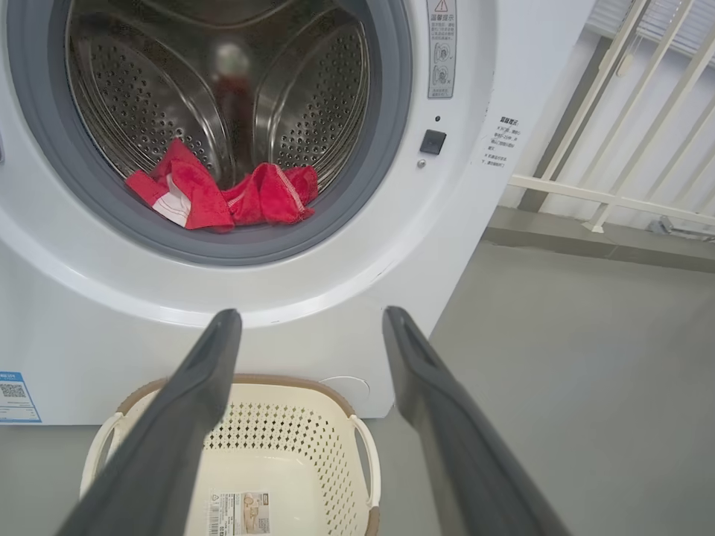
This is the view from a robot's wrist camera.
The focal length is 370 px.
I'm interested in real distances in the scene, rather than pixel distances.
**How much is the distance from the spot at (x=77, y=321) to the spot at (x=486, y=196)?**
0.46 metres

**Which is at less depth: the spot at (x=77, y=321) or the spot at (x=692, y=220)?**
the spot at (x=77, y=321)

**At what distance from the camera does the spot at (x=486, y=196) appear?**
0.40 metres

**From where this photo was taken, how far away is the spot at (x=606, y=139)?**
1.36 metres

